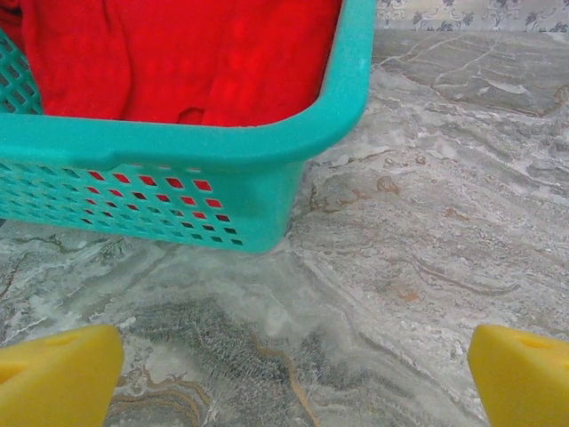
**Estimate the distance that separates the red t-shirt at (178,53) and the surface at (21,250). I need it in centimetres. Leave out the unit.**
15.4

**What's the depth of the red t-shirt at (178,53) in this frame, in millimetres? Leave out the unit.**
228

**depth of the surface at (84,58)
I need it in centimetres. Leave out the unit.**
23.5

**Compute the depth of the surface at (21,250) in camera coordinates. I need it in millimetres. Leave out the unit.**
202

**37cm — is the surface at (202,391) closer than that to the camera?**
Yes

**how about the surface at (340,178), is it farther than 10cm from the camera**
Yes

